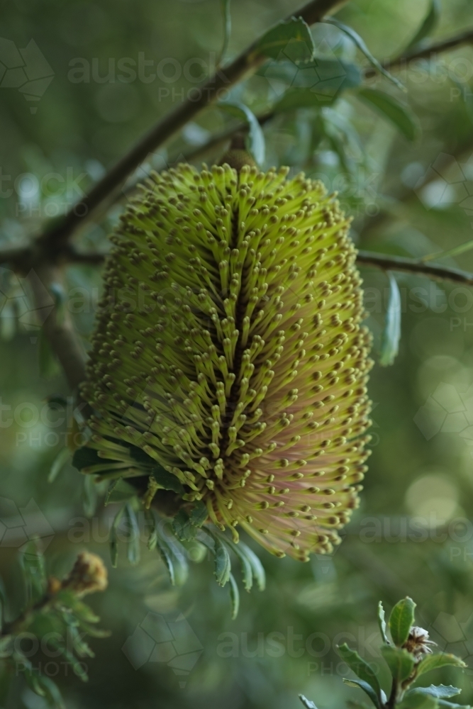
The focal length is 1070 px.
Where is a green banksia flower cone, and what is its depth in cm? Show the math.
Location: (236, 354)
Edge pixels: (205, 167), (270, 550)
Apparent size = √((270 - 205)² + (550 - 167)²) = 388 px
Actual size ≈ 10.5 cm
Depth = focal length × actual size / apparent size = 1070 × 10.5 / 388 = 29.0 cm
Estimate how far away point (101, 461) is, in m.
0.299
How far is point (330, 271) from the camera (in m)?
0.295
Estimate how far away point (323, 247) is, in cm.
29.5
